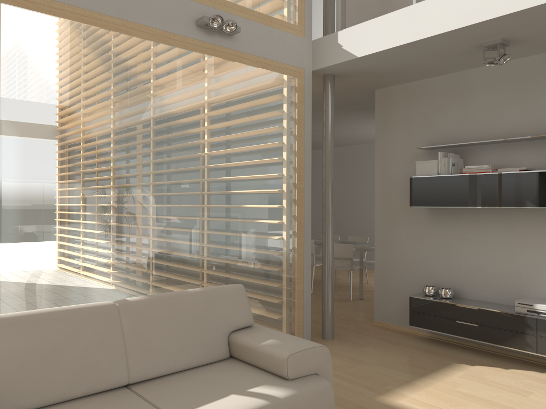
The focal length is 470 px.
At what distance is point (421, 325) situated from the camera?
4.66m

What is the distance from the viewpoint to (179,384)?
2480 millimetres

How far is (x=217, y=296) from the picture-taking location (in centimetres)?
295

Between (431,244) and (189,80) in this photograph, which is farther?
(431,244)

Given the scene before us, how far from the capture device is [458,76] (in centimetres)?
469

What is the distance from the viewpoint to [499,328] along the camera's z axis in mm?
4093

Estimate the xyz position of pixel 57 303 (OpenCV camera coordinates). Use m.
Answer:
(-1.42, 0.65, 3.11)

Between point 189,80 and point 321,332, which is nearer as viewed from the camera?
point 189,80

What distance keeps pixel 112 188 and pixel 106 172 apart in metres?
0.12

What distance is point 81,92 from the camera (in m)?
3.21

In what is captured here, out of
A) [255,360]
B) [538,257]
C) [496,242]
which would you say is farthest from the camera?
[496,242]

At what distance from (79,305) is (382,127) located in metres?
3.94

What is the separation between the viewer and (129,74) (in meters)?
3.44

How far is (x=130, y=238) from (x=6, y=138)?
104cm

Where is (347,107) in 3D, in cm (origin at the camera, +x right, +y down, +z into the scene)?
(102, -132, 642)

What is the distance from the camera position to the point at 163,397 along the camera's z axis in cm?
232

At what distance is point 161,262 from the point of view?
360cm

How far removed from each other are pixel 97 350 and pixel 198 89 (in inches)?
87.4

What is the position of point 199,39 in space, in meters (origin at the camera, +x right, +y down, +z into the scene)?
(-0.59, -1.34, 3.82)

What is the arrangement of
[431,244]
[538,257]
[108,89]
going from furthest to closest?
1. [431,244]
2. [538,257]
3. [108,89]

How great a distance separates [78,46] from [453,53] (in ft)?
10.0

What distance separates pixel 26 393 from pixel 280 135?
298cm

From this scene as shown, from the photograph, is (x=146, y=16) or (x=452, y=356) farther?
(x=452, y=356)
